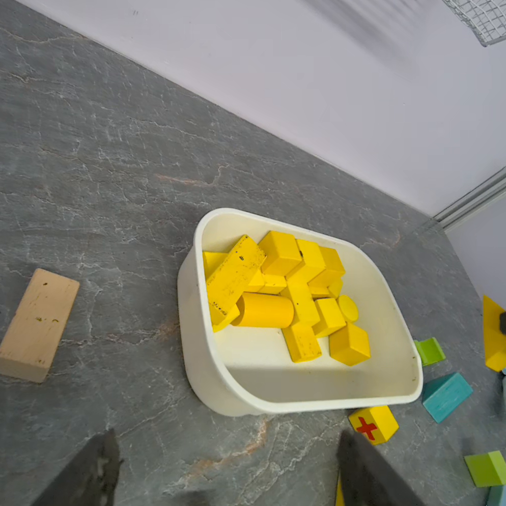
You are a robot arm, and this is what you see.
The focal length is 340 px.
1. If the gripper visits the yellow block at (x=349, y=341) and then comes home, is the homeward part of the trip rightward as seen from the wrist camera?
No.
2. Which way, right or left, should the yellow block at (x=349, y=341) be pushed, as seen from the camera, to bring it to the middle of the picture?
Left.
